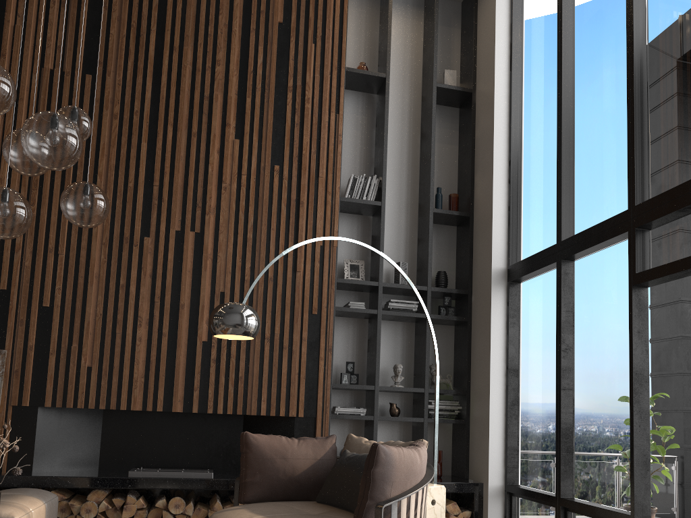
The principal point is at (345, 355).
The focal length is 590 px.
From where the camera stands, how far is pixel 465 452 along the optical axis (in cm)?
585

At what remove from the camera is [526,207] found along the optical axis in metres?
5.60

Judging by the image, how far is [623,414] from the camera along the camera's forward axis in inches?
162

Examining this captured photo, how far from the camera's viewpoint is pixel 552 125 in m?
5.25

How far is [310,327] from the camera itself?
546 cm

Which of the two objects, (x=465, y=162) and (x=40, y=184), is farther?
(x=465, y=162)

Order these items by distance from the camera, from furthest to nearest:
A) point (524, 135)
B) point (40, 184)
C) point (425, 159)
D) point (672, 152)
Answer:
point (425, 159) > point (524, 135) > point (40, 184) > point (672, 152)

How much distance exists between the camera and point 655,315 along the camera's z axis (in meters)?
7.17

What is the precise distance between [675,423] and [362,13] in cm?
577

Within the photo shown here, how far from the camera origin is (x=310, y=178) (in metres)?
5.57

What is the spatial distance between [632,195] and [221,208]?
337 centimetres

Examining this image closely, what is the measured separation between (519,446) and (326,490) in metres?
2.22

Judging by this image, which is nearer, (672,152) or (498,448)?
(672,152)

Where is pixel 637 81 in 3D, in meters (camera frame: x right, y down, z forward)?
(2.01, -1.89, 4.08)

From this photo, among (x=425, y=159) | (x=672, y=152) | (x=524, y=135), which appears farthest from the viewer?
(x=425, y=159)

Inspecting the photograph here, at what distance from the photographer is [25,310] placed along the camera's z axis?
4.91m

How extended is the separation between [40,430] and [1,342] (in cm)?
79

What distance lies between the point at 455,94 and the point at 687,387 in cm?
417

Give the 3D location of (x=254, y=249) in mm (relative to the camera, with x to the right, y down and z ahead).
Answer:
(-838, -971, 5412)

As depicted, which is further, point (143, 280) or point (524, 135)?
point (524, 135)

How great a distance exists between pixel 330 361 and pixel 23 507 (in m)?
2.71

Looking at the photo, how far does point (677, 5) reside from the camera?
386cm

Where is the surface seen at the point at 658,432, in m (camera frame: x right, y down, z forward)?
(3.15, 0.77, 5.94)
